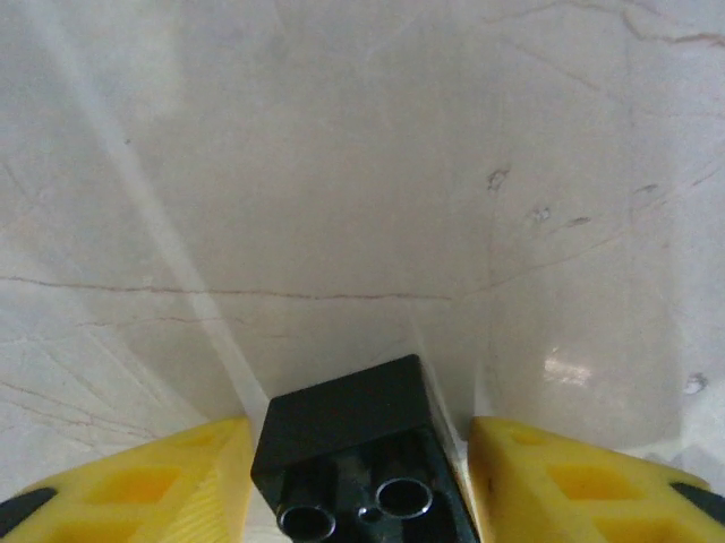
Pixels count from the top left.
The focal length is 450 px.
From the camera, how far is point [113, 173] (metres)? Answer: 0.072 m
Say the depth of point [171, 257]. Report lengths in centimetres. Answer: 7.7 cm
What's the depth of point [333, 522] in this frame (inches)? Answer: 2.9 in
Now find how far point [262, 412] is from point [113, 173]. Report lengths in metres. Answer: 0.052 m
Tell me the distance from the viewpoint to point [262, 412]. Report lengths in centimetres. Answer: 9.0 cm
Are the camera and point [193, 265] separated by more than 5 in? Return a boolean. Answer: false
